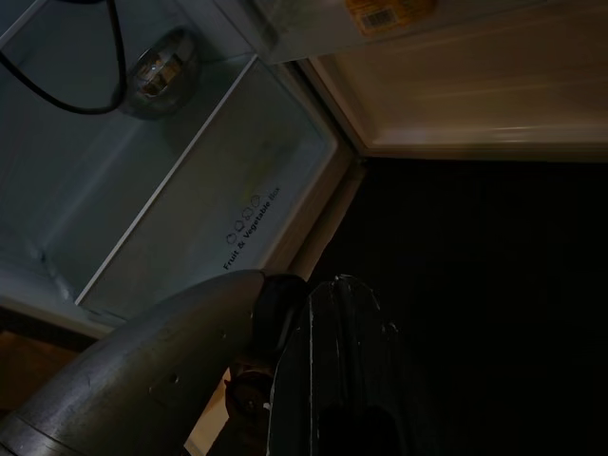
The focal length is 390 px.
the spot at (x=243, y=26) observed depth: 412 millimeters
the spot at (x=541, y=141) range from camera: 403 millimeters
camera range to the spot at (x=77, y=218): 514 millimeters
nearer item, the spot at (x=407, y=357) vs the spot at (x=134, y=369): The spot at (x=407, y=357)
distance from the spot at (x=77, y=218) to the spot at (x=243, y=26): 331 millimeters
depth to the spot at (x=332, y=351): 77 millimeters
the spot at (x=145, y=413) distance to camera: 210 millimeters
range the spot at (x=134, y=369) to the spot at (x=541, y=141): 427 millimeters
